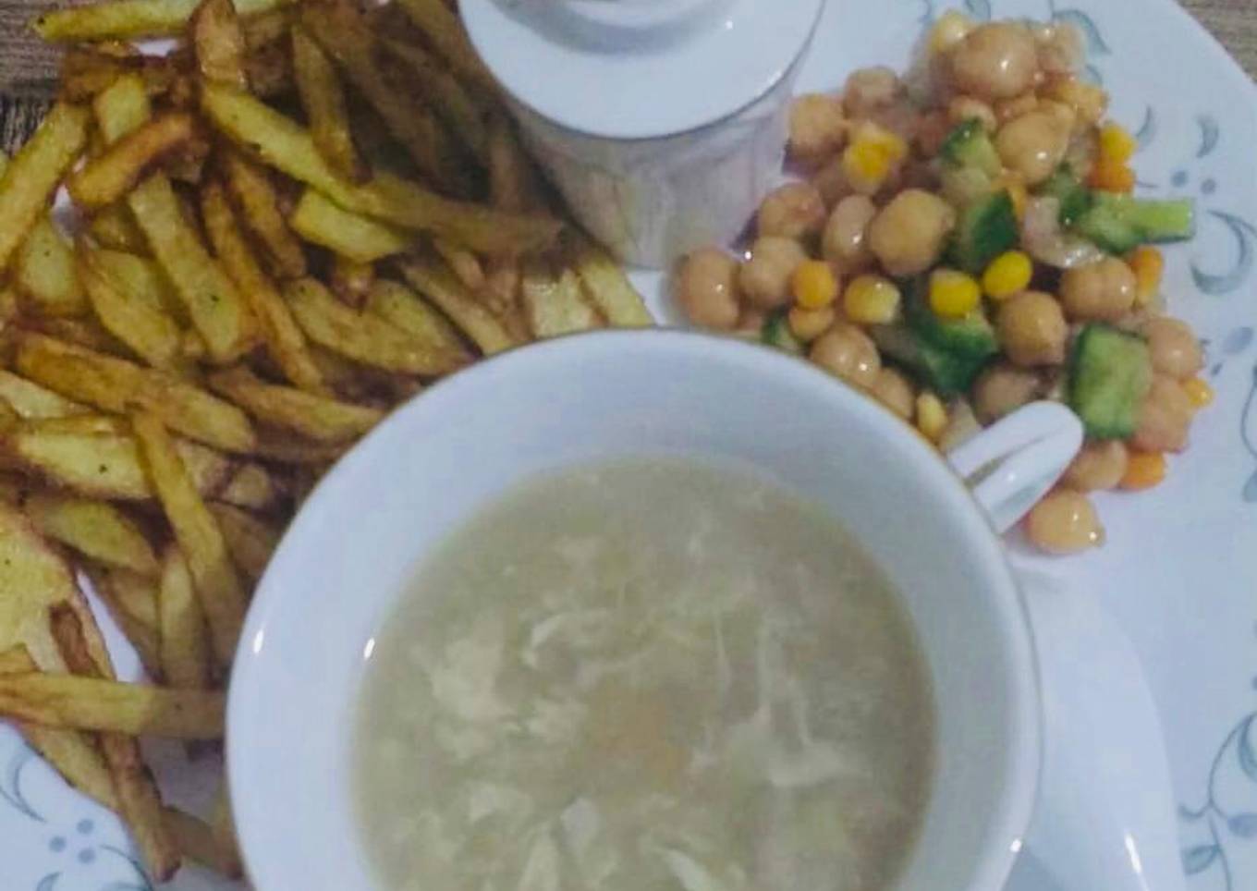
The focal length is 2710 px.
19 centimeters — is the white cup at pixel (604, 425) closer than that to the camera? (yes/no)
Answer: No
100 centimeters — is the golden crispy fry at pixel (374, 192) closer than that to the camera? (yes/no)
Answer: Yes
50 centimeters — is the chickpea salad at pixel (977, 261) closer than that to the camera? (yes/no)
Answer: Yes
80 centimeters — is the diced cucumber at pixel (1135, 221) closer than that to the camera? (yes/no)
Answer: Yes
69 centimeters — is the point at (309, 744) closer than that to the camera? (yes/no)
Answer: Yes
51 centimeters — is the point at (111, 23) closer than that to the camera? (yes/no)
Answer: Yes
